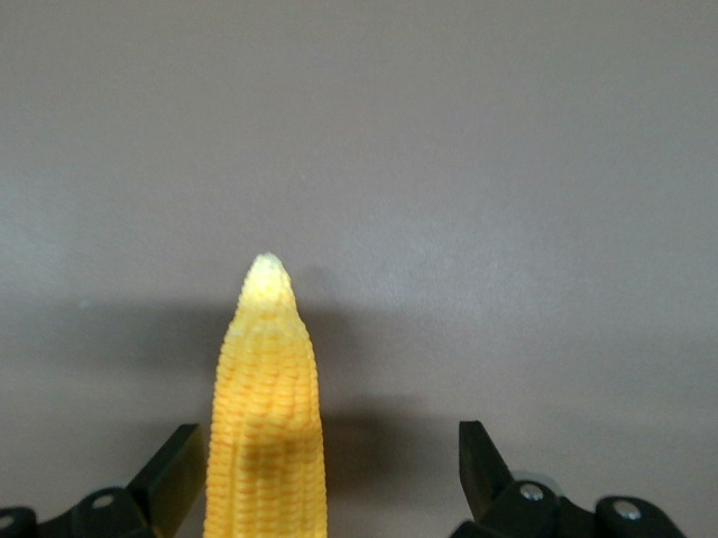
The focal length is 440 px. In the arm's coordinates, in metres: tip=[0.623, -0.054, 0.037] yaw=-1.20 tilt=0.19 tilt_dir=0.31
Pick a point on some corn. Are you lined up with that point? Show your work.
Corn: pixel (265, 471)
Where the gripper would land: (336, 405)
Gap right in the image ≈ -0.022 m
Gap up in the image ≈ -0.011 m
Image right, in the arm's axes = (cos(yaw), sin(yaw)) = (cos(-1.20), sin(-1.20)) = (0.362, -0.932)
Image up, in the arm's axes = (-sin(yaw), cos(yaw)) = (0.932, 0.362)
Move = gap right × image right + gap up × image up = -0.022 × (0.362, -0.932) + (-0.011) × (0.932, 0.362) = (-0.018, 0.017) m
New position = tip + move = (0.623, -0.054) + (-0.018, 0.017) = (0.605, -0.037) m
Length of the move = √((-0.018)² + 0.017²) = 0.025 m
Lined up (within 0.02 m)? 0.025 ≥ 0.02, so no
